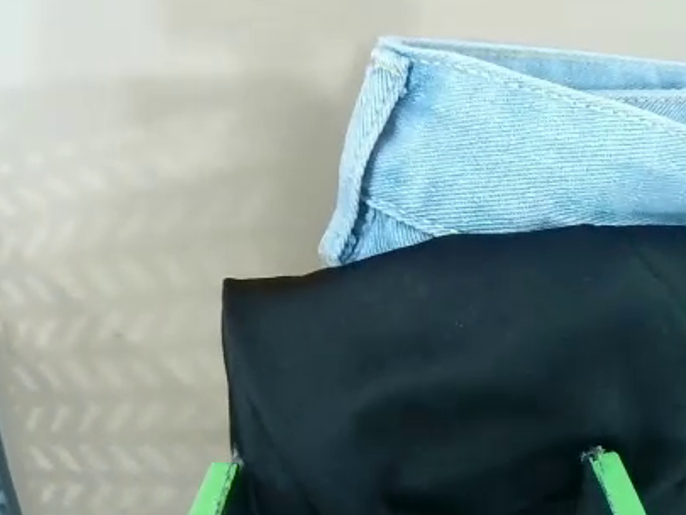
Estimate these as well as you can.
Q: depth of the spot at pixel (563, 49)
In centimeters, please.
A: 18.0 centimeters
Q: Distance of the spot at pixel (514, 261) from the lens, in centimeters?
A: 12.4 centimeters
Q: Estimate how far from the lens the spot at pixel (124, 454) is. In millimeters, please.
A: 221 millimeters
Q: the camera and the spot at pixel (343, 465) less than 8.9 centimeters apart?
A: No
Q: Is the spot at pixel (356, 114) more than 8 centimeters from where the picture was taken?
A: Yes
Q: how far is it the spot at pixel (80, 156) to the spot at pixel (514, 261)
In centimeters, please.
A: 15.1 centimeters
